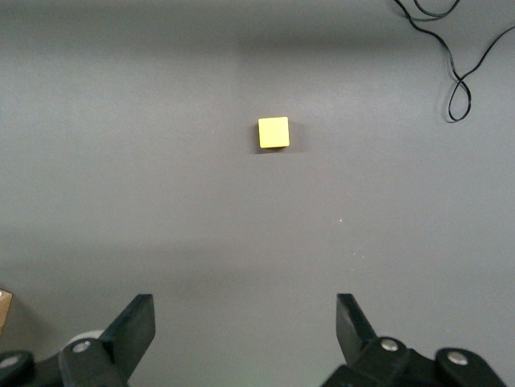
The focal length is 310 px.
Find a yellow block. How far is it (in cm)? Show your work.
Pixel: (274, 132)
Edges: (273, 117), (274, 147)
Size in the image = sqrt((274 - 273)^2 + (147 - 117)^2) = 30 px
True size ≈ 5.1 cm
Distance = focal length * true size / size in the image = 310 * 5.1 / 30 = 52.7 cm
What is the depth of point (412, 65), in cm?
55.6
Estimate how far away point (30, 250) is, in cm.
63.6
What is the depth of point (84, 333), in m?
0.659
